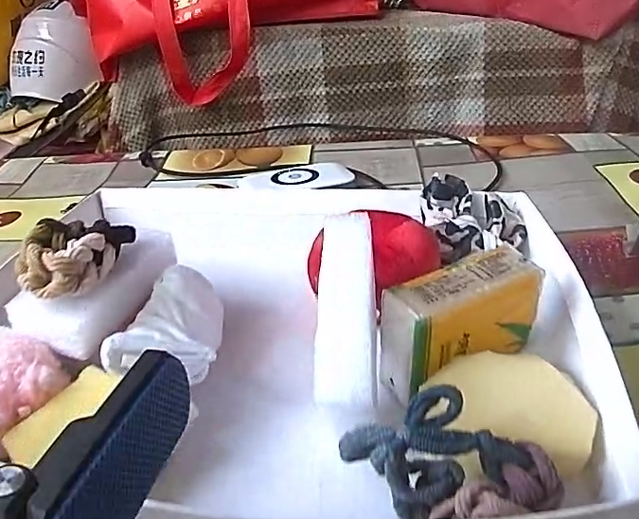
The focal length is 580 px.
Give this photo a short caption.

Assorted small items in a white box

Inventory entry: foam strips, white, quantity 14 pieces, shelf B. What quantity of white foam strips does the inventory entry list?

The entry lists 14 pieces.

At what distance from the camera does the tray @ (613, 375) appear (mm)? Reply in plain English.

Close to 196 mm.

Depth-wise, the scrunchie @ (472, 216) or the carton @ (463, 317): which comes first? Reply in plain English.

The closer one is the carton.

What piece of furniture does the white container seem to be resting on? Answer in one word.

Table

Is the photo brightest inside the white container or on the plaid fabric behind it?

It is brightest inside the white container.

